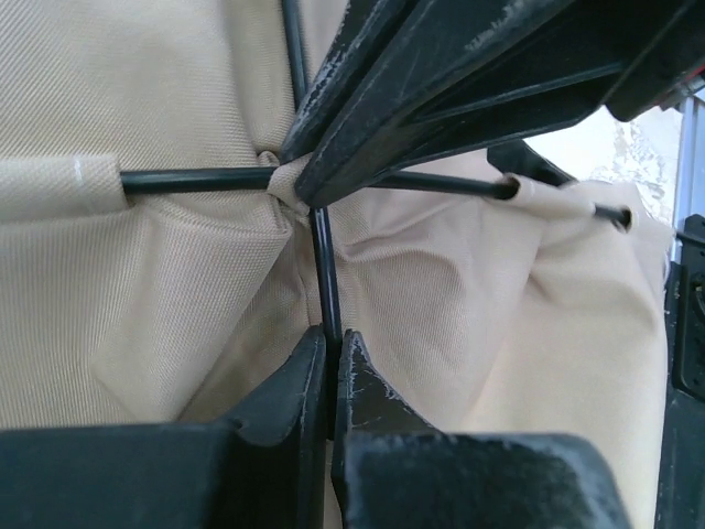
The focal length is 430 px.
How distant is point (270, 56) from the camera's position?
13.2cm

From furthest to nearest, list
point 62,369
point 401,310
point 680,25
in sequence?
point 401,310
point 62,369
point 680,25

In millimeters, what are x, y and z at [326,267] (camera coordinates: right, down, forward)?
(-10, 0, 130)

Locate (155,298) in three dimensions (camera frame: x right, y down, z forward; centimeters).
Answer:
(-5.3, 0.8, 11.0)

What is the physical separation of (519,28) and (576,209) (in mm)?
173

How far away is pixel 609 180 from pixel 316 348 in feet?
1.452

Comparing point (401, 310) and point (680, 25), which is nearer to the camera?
point (680, 25)

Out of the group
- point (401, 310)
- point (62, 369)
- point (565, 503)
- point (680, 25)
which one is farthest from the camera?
point (401, 310)

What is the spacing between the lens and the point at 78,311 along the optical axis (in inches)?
4.23

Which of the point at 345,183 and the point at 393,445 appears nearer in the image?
the point at 393,445

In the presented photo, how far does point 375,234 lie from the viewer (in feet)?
0.519

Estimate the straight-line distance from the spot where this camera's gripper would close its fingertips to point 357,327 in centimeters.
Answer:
1.6

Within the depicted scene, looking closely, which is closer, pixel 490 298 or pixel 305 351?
pixel 305 351

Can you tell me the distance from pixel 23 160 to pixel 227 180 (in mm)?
45

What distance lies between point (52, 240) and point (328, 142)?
70mm

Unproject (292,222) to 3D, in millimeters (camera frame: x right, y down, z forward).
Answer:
(-20, -14, 127)

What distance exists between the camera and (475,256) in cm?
18.4

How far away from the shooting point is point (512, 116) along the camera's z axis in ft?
0.375

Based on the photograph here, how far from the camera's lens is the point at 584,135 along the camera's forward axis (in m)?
0.461

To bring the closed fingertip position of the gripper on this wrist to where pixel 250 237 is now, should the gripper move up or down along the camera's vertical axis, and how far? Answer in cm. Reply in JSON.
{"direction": "up", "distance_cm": 3.3}

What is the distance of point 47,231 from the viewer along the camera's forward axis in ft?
0.328

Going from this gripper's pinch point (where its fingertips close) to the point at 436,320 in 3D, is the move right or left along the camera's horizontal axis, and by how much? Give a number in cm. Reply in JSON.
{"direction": "right", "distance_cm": 3.9}

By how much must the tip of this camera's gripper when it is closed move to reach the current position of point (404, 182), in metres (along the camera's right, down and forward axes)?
(0.024, -0.055, 0.004)

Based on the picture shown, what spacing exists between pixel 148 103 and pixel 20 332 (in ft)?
0.212

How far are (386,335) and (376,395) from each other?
3.13 inches

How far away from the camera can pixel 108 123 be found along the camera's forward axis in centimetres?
10.7

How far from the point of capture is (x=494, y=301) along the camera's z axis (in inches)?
7.41
